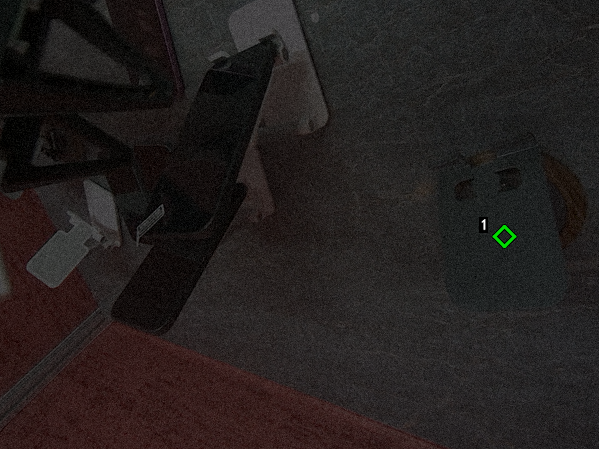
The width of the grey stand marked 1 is 10.3 cm.
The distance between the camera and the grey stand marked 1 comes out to 23.2 cm.
